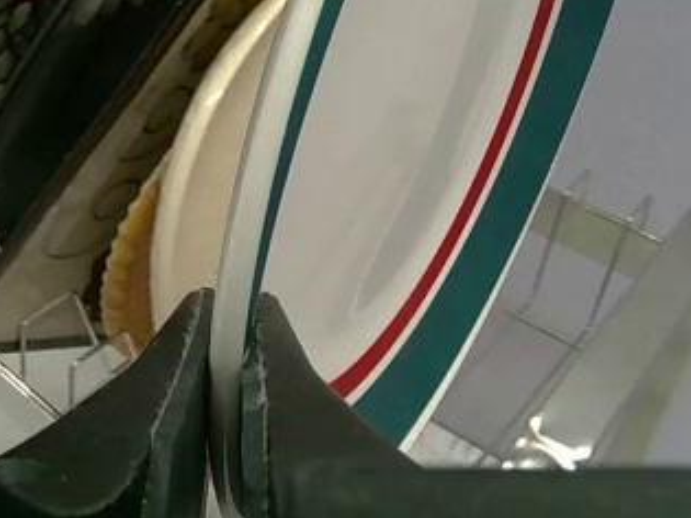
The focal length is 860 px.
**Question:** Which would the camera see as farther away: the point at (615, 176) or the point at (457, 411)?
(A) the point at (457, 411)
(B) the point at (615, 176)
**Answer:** A

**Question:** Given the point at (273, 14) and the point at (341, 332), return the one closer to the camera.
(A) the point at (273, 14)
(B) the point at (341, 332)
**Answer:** B

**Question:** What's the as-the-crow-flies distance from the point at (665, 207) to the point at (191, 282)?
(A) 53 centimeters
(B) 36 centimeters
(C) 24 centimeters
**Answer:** B

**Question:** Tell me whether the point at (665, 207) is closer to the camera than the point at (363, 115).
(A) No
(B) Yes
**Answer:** A

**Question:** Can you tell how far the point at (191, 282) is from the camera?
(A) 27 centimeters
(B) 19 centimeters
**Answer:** A

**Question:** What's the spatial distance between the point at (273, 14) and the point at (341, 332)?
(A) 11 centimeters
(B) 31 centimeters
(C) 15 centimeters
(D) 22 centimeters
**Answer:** A

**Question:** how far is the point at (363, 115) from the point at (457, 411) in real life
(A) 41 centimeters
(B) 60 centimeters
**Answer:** B

